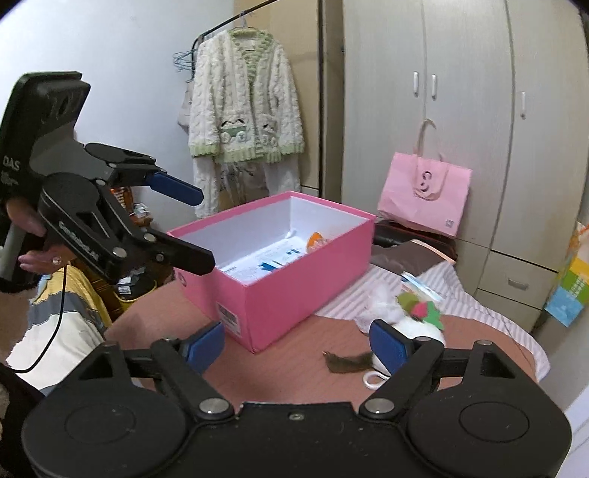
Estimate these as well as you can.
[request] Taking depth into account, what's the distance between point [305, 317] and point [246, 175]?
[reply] Around 1.468 m.
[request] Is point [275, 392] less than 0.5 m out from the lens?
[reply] yes
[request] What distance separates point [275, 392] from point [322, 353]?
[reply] roughly 0.084 m
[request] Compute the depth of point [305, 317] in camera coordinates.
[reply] Roughly 0.399 m.
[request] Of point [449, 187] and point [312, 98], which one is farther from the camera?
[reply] That's point [312, 98].
